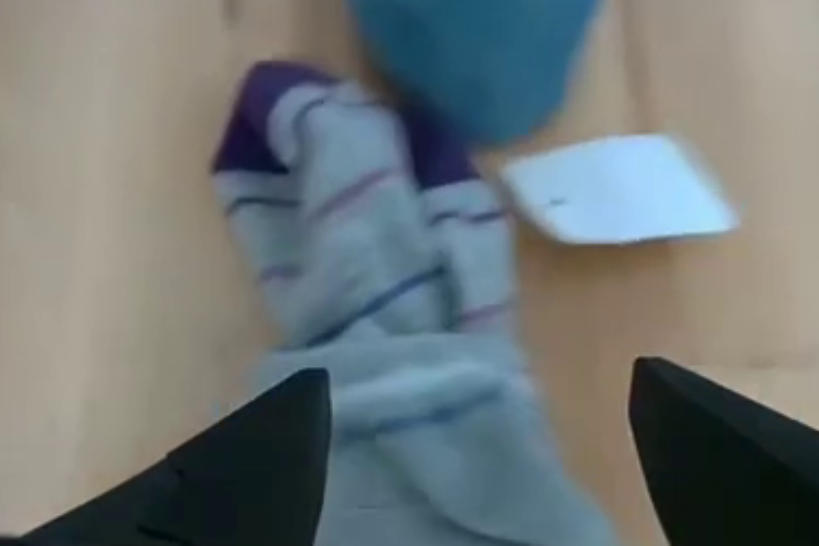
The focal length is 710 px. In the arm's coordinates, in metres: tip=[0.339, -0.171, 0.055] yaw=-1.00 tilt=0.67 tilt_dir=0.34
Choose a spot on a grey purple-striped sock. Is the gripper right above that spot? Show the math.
Grey purple-striped sock: at (392, 379)
Spot straight below the gripper: (470, 406)
Gap right in the picture ≈ -0.013 m
Gap up in the picture ≈ 0.004 m
Picture right, in the arm's axes = (cos(yaw), sin(yaw)) = (cos(-1.00), sin(-1.00)) = (0.540, -0.841)
Picture up, in the arm's axes = (-sin(yaw), cos(yaw)) = (0.841, 0.540)
Move = gap right × picture right + gap up × picture up = -0.013 × (0.540, -0.841) + 0.004 × (0.841, 0.540) = (-0.004, 0.013) m
New position = tip + move = (0.339, -0.171) + (-0.004, 0.013) = (0.335, -0.158) m
Length of the move = √((-0.004)² + 0.013²) = 0.014 m
Lined up (within 0.02 m)? 0.014 < 0.02, so yes
